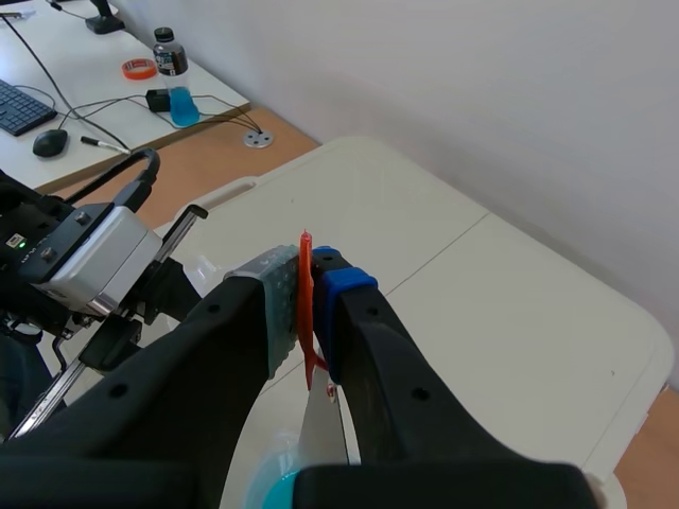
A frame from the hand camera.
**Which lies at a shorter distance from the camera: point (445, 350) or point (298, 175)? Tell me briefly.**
Point (445, 350) sits closer.

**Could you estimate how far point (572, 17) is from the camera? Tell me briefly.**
0.511 m or so.

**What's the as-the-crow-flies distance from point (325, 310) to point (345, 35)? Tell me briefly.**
It's about 0.820 m.

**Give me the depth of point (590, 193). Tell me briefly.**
0.606 m or so.

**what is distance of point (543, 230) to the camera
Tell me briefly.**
About 0.698 m from the camera.

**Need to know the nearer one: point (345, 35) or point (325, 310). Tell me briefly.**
It looks like point (325, 310) is nearer.

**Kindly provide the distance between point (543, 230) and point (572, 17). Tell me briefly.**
Roughly 0.322 m.

